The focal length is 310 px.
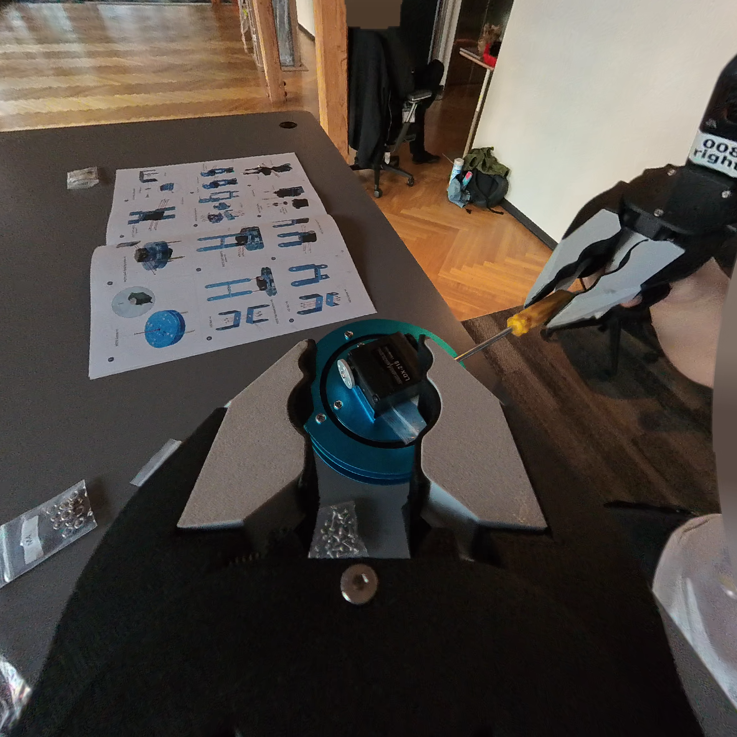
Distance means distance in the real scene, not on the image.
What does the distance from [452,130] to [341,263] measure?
14.596 ft

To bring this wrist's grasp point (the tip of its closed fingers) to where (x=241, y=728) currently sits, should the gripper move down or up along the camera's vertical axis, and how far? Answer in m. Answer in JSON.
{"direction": "down", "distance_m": 0.058}

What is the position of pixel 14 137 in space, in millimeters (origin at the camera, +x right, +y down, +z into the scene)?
(-614, -400, 537)

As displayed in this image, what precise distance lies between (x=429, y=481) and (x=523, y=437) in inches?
1.20

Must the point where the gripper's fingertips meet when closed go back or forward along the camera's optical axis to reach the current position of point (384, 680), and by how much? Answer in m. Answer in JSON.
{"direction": "back", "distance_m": 0.112}

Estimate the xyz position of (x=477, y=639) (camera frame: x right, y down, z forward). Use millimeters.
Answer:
(16, 39, 44)

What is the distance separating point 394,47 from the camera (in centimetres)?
201.7

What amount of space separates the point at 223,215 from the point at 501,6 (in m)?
5.774

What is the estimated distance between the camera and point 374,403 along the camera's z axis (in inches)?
7.04

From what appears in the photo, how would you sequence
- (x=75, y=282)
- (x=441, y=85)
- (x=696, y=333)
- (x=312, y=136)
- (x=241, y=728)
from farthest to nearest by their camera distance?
1. (x=441, y=85)
2. (x=312, y=136)
3. (x=75, y=282)
4. (x=696, y=333)
5. (x=241, y=728)

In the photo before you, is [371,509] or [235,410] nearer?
[235,410]

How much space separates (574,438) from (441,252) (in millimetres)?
1551

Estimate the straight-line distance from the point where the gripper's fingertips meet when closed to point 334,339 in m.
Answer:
0.082

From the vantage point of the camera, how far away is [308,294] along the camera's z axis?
0.357 meters

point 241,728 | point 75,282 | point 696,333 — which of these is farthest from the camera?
point 75,282

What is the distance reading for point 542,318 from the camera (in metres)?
0.238

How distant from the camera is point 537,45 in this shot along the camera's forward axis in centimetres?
208.3

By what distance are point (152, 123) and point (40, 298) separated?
482mm

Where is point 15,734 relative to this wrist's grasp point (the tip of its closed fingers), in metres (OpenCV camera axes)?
(-0.045, 0.062, -0.113)

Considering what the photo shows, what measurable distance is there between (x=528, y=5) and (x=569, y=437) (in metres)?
2.825

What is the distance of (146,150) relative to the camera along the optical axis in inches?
21.06

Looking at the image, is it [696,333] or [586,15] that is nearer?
[696,333]

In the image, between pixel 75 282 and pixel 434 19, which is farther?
pixel 434 19

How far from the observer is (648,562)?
0.342 meters

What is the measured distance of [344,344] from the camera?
9.02 inches

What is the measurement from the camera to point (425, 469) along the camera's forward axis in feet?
0.241

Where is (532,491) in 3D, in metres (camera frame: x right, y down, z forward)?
(0.036, 0.027, 0.068)
